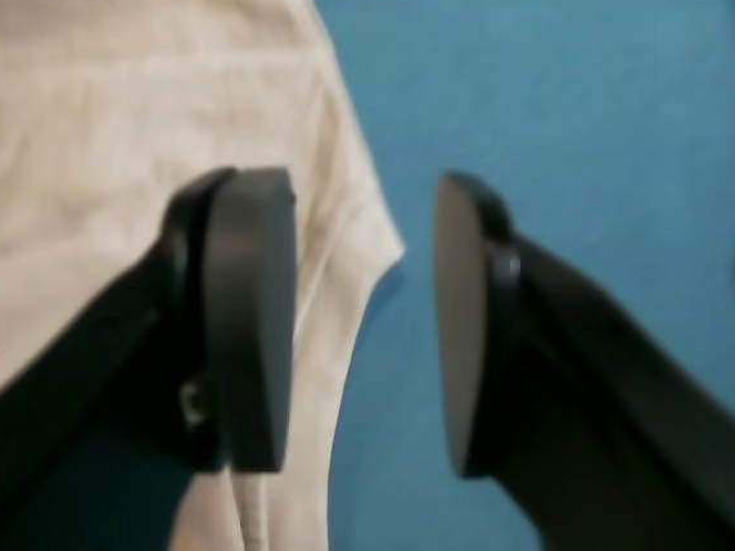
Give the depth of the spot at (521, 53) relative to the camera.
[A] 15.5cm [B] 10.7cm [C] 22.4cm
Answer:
C
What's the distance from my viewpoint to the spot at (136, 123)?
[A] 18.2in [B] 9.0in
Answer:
B
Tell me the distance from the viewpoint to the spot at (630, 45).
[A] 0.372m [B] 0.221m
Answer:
B
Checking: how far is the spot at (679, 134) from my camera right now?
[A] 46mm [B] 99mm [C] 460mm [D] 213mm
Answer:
D
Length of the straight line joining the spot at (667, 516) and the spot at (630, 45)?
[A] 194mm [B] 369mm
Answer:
A
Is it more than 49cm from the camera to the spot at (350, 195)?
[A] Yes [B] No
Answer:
B
